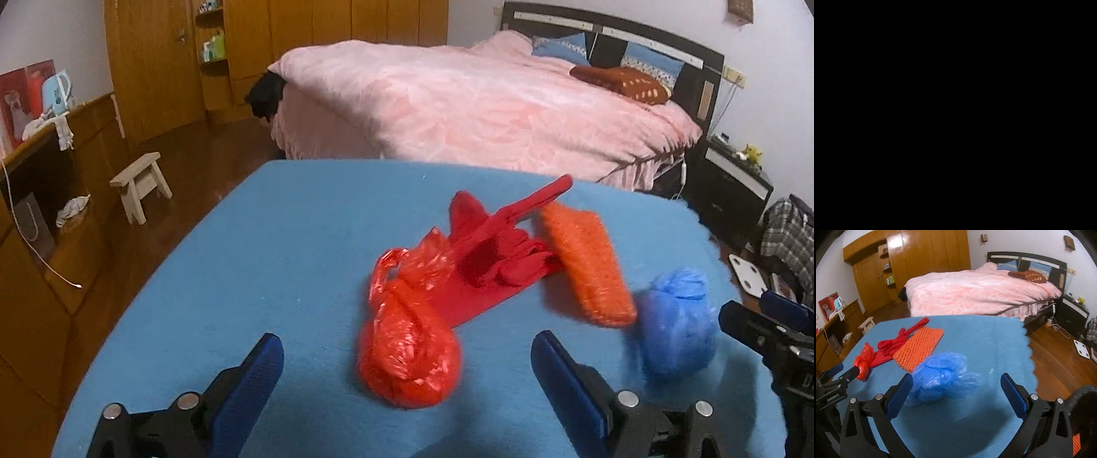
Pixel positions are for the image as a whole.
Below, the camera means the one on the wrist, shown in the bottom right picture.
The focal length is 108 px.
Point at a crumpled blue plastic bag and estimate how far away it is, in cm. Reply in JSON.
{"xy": [942, 375], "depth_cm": 15.0}
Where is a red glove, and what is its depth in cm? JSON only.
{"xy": [894, 342], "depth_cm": 23.1}
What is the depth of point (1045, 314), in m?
0.932
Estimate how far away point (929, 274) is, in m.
1.398
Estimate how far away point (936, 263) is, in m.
2.293
